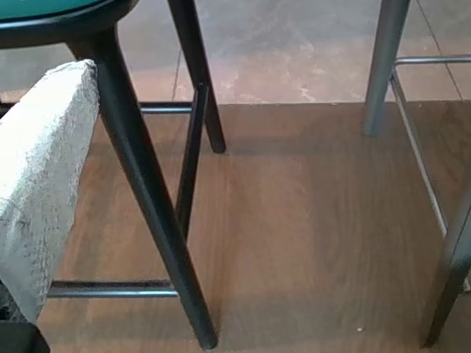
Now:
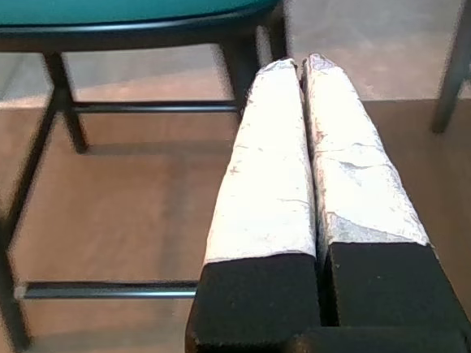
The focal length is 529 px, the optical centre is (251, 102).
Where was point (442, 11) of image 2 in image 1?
hidden
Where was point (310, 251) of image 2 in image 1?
on the gripper
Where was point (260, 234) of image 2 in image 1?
on the gripper
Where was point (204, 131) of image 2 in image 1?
hidden
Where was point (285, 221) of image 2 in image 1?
on the gripper
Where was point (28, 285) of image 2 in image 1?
out of view
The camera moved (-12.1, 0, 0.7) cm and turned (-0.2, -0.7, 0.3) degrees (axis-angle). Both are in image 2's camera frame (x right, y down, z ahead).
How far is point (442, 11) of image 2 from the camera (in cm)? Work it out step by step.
Same point in image 1: hidden, so can't triangulate
Estimated depth ≈ 132.2 cm
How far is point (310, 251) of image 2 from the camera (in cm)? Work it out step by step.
Same point in image 1: it moves with the camera, so can't triangulate
Estimated depth ≈ 7.9 cm
